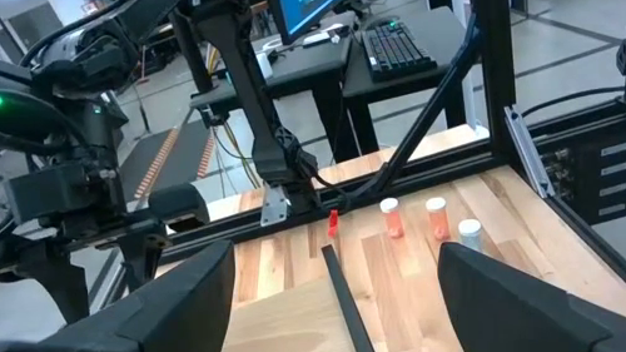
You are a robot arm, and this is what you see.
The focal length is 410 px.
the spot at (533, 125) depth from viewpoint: 726 millimetres.
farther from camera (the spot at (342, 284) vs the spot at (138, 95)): The spot at (138, 95).
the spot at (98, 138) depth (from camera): 354 millimetres.
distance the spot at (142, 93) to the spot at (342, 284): 5570 millimetres.
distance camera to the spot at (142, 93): 5281 millimetres.
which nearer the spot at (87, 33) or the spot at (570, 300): The spot at (570, 300).
